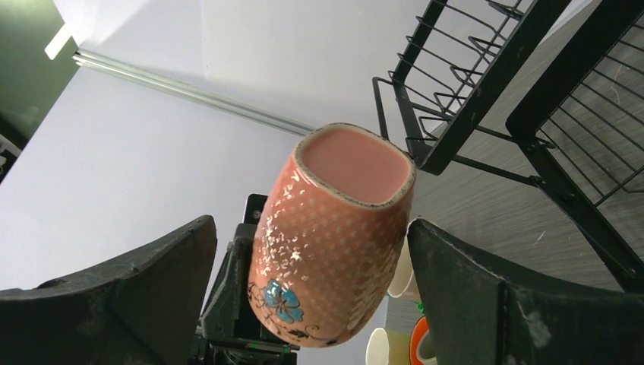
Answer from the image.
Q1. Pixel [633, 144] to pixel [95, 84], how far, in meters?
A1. 1.060

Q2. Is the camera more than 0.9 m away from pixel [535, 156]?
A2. No

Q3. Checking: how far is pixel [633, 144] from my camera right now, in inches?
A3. 13.0

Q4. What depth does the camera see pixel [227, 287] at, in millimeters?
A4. 185

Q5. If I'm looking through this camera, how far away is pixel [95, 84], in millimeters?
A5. 845

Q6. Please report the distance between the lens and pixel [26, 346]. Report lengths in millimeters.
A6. 55

